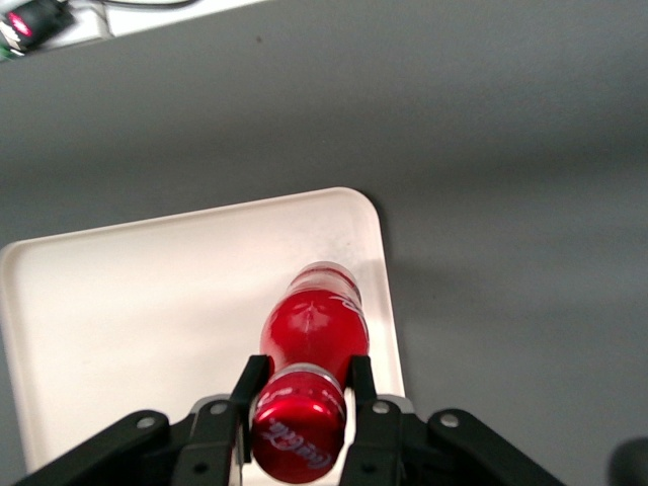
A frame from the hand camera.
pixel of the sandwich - Can't see any sandwich
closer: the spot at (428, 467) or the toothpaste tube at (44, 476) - Toothpaste tube not found
coke bottle position in the image - (311, 334)
